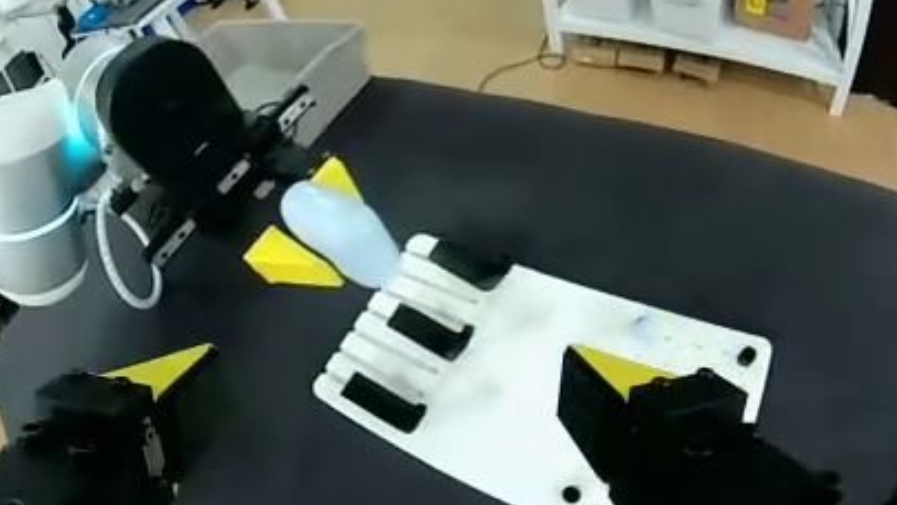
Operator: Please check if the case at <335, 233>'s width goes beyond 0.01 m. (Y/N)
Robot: Y
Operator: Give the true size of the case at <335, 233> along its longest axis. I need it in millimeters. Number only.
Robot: 54
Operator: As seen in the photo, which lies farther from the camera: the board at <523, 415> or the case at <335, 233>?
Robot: board
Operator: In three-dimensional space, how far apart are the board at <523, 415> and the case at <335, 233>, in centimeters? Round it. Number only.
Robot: 19
